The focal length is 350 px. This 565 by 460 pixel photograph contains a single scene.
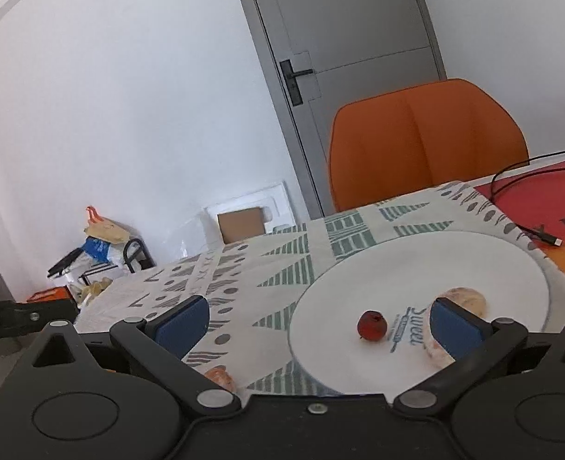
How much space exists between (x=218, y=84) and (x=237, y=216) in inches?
27.57

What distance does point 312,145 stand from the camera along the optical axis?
1.71 m

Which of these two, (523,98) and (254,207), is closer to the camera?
(523,98)

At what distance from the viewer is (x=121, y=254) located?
178.8cm

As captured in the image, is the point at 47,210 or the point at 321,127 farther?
the point at 47,210

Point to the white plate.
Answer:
[517,272]

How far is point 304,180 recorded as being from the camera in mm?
1776

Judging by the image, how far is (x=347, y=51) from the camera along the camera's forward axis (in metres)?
1.52

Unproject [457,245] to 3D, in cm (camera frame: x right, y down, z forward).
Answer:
(16.6, 1.6, 30.0)

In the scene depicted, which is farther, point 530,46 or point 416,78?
point 416,78

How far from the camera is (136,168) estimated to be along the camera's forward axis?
6.045 feet

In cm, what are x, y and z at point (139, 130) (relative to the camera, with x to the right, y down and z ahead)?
(-80.7, -54.2, 176.2)

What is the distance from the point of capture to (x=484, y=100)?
678 millimetres

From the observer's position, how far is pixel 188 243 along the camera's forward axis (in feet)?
5.75

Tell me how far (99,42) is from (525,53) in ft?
6.78

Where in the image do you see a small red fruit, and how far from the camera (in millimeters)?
(371, 325), 264 millimeters

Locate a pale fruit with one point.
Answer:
(466, 297)

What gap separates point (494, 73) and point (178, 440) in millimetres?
1420

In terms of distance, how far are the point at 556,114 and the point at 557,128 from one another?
0.158ft

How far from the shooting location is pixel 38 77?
166.1 centimetres
